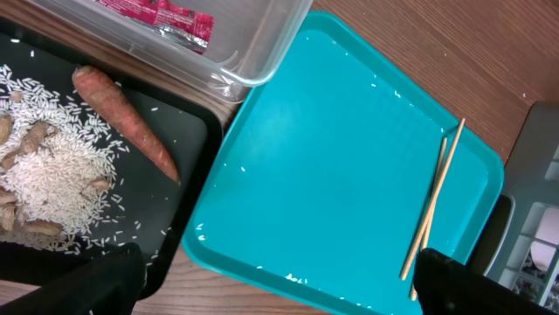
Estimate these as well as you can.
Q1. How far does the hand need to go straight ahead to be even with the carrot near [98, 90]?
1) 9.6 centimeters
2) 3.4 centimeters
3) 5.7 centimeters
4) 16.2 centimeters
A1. 4

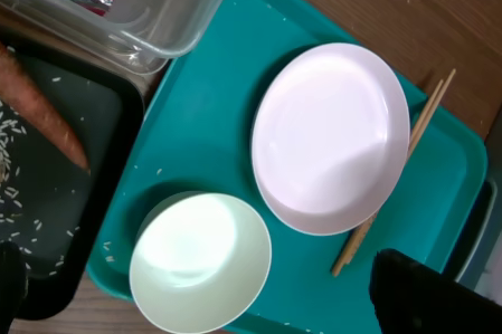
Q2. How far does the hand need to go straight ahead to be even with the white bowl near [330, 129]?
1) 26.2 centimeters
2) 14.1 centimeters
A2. 1

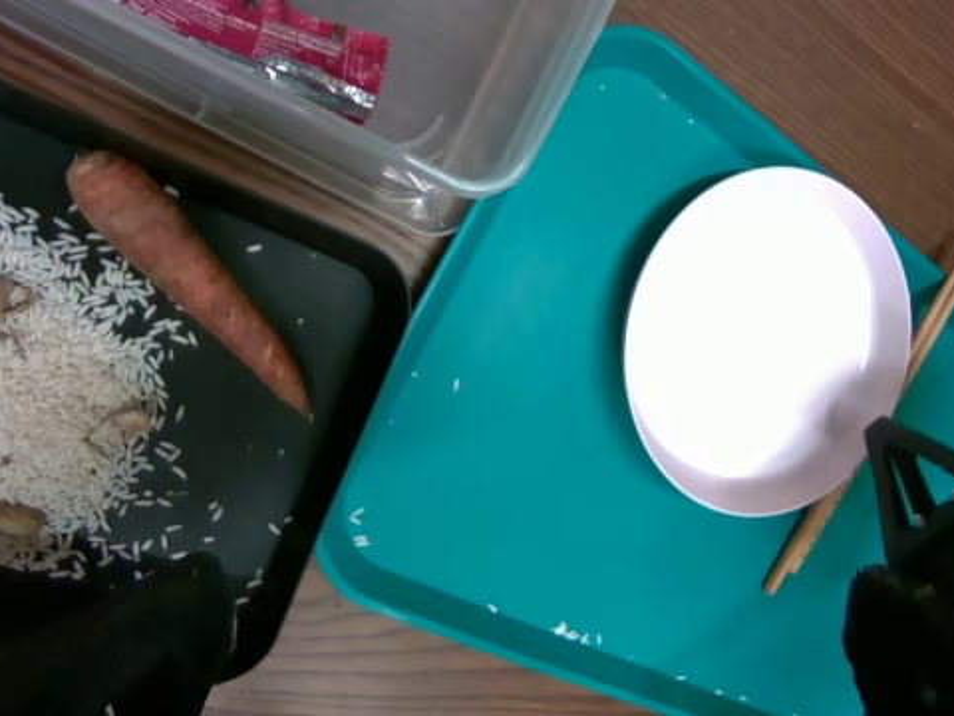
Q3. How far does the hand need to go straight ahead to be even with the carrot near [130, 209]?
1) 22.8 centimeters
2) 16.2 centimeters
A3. 2

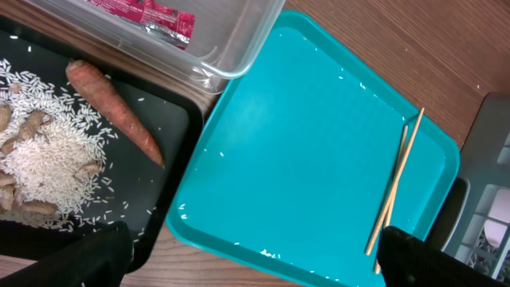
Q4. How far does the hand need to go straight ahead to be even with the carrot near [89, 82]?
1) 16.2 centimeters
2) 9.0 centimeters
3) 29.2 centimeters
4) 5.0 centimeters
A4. 1

